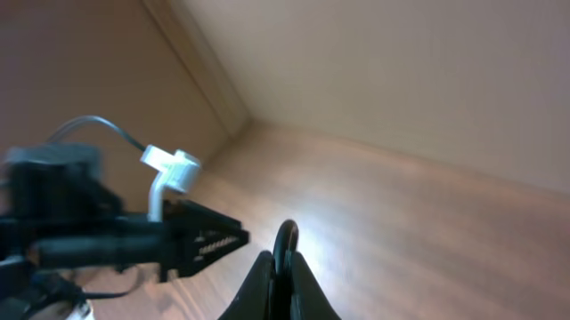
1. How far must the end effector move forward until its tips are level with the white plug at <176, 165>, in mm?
199
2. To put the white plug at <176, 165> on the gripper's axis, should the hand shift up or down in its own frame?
down
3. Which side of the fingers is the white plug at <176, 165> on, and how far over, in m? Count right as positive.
-0.111
